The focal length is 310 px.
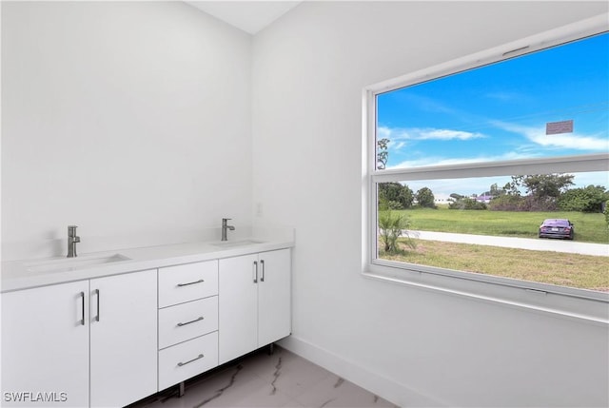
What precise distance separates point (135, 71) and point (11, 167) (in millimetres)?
974

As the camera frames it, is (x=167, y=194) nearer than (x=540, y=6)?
No

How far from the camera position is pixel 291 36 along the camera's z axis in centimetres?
252

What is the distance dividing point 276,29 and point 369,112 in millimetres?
1219

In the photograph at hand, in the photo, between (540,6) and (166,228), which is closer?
(540,6)

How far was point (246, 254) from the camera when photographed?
7.29ft

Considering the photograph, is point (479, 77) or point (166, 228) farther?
point (166, 228)

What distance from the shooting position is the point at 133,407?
1.84 m

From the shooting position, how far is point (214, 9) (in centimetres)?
252

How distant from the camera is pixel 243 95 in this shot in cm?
282

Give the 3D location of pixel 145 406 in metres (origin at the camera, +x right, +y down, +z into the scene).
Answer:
(-0.95, 1.20, 1.85)

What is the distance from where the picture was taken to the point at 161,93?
233cm

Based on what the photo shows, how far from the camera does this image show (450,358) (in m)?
1.70

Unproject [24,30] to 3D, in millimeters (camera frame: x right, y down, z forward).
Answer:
(-1602, -990, 1779)

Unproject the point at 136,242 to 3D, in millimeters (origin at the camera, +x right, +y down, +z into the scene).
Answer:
(-1189, 276, 2203)

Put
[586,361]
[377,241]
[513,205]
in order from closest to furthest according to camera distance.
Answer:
[586,361]
[513,205]
[377,241]

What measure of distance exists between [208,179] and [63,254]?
1.10m

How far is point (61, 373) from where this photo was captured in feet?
4.79

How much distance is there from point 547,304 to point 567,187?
55 cm

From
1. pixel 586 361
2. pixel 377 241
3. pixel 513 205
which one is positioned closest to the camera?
pixel 586 361

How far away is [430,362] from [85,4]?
304cm

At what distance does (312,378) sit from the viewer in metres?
2.14

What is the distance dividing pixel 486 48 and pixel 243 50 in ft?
6.63
